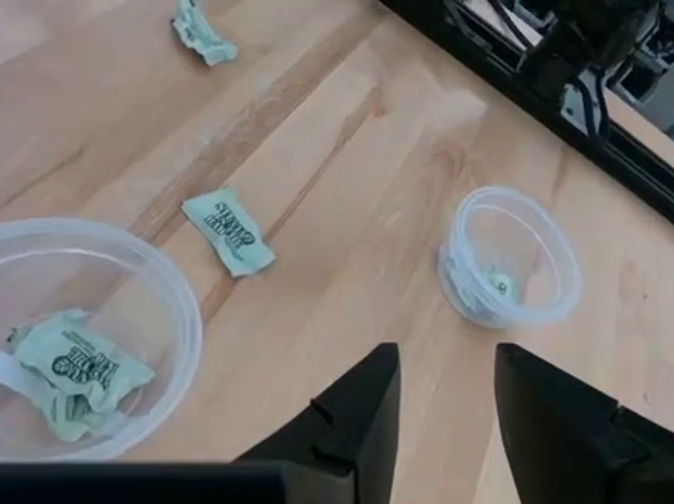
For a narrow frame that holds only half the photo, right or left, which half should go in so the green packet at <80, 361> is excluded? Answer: right
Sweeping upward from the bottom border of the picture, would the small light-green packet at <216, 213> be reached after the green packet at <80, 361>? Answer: yes
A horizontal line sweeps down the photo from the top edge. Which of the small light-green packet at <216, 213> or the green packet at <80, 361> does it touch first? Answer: the small light-green packet
